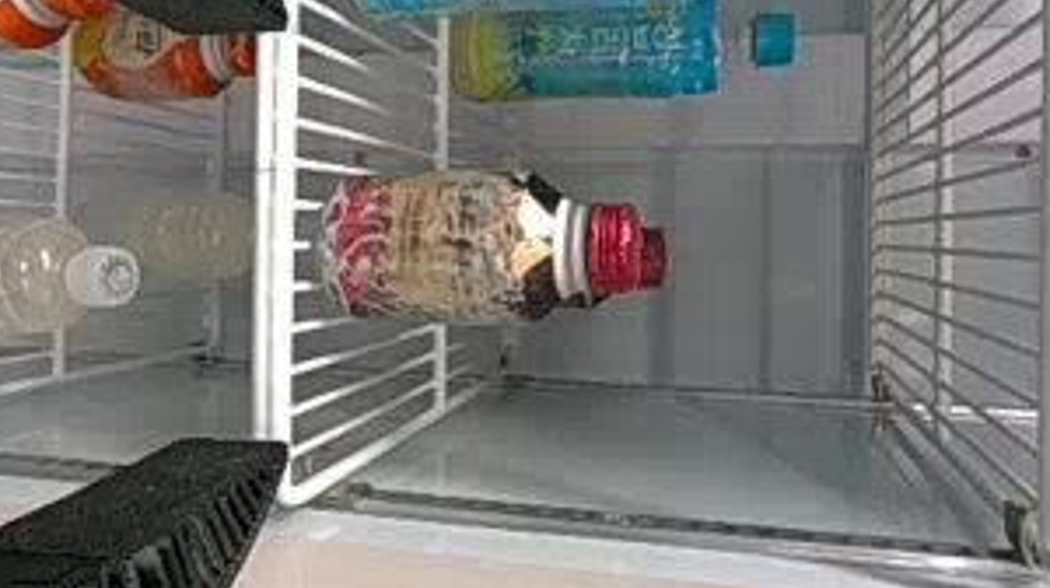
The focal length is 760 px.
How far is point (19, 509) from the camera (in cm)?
31.6
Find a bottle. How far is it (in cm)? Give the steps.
Pixel: (463, 246)
Endpoints: (491, 173), (491, 323)
Apparent size = 323 − 173 = 150 px
Physical size ≈ 6.2 cm
Distance from the camera = focal length × physical size ÷ apparent size = 760 × 6.2 ÷ 150 = 31.4 cm
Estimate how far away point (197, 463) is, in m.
0.151
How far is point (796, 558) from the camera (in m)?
0.279
